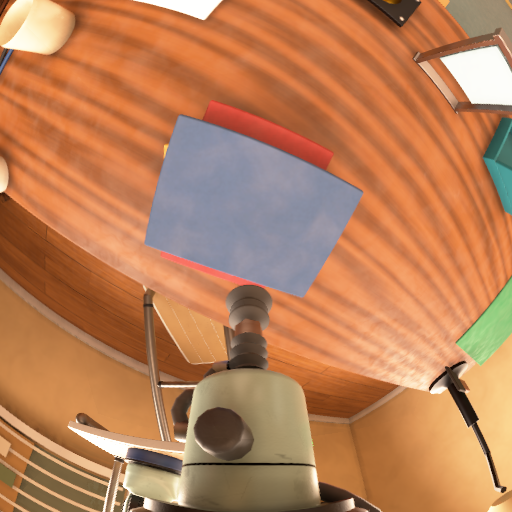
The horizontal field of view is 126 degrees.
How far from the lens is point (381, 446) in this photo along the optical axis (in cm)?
178.0

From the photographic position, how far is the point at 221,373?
0.212ft

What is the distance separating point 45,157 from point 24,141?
0.276 ft

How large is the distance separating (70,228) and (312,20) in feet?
1.83

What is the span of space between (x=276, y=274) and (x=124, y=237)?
0.914 feet

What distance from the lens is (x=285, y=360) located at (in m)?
1.68

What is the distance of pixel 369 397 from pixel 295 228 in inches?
111.65

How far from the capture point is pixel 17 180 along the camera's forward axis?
295 millimetres

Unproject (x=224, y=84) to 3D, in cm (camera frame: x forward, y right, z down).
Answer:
(26.6, -4.4, -24.2)

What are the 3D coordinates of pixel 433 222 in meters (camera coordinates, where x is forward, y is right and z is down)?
(0.369, 0.354, -0.067)

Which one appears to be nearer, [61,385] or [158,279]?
[158,279]

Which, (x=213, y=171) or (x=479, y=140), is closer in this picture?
(x=213, y=171)

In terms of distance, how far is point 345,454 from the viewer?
1.91 m

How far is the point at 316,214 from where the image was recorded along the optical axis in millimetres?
253

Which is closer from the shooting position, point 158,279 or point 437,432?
point 158,279

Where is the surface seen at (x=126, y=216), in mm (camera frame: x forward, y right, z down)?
(353, -221, -67)

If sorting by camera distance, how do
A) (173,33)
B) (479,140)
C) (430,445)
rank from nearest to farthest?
1. (173,33)
2. (479,140)
3. (430,445)

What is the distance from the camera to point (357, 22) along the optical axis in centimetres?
20.6

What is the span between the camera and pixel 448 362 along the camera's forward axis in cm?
64.1

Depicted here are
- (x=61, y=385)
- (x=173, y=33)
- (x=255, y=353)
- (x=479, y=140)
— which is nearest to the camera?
(x=255, y=353)

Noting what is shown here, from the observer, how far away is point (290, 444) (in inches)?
1.79

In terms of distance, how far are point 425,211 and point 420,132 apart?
0.15 metres

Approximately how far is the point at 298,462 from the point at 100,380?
2020mm
